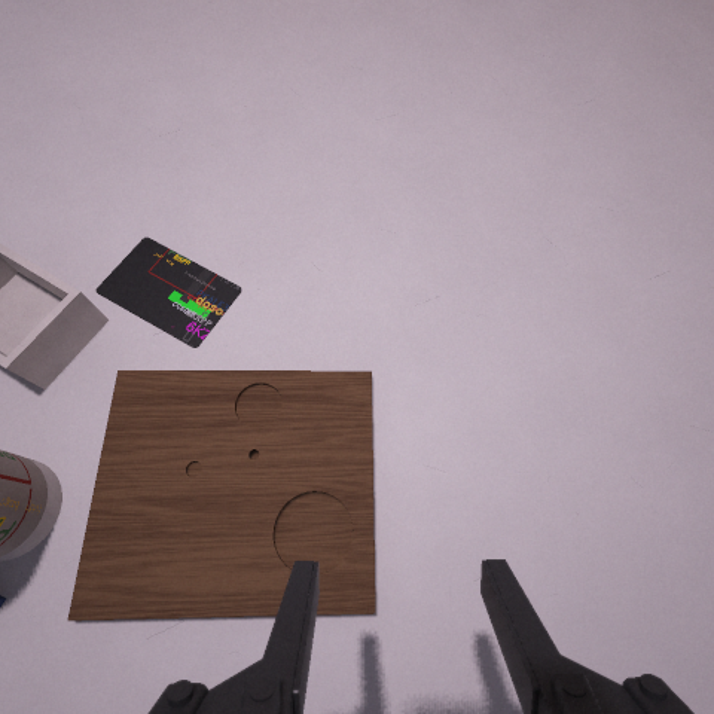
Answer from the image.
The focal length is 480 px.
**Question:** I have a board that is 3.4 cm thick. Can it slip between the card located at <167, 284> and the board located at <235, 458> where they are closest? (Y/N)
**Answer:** N

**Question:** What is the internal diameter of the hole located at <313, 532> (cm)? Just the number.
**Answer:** 4.5

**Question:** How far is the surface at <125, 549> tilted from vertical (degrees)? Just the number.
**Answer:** 90

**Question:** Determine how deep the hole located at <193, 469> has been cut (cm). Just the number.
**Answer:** 0.3

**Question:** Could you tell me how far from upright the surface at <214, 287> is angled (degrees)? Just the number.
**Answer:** 90

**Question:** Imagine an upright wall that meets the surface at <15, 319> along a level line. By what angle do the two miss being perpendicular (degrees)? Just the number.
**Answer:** 0

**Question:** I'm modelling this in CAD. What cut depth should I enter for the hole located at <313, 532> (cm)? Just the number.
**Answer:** 0.5

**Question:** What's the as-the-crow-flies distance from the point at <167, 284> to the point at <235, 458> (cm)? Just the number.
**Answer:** 13.7

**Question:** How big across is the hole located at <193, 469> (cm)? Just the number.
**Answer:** 0.9

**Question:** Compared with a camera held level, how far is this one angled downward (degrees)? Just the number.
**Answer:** 67

